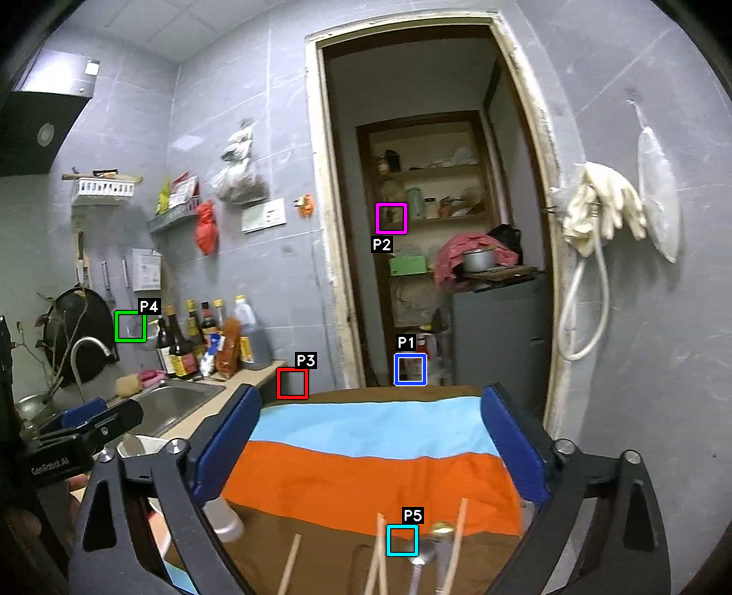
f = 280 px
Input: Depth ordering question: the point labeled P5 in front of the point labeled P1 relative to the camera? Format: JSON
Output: {"value": true}
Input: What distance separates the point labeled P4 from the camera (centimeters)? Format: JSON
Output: {"value_cm": 77.8}
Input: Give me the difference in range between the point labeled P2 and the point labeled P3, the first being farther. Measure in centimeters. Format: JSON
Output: {"value_cm": 105.6}
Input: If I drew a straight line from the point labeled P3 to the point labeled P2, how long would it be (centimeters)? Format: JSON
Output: {"value_cm": 148.7}
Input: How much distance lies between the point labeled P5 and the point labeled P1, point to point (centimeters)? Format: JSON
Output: {"value_cm": 175.2}
